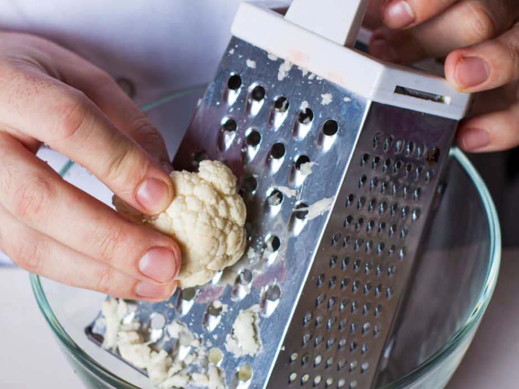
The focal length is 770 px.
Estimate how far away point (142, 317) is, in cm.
35.0
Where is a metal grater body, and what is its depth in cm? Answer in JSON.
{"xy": [299, 250], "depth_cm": 31.1}
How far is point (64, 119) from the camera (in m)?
0.297
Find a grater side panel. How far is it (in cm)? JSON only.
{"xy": [363, 262], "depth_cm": 33.3}
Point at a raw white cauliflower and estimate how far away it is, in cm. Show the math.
Location: (201, 221)
Edge pixels: (200, 163), (203, 283)
Size in the image = √((203 - 200)² + (283 - 163)²) = 120 px
Physical size ≈ 4.9 cm
Distance from the camera = focal length · physical size / size in the image = 770 · 4.9 / 120 = 31.4 cm
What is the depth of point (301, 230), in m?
0.312
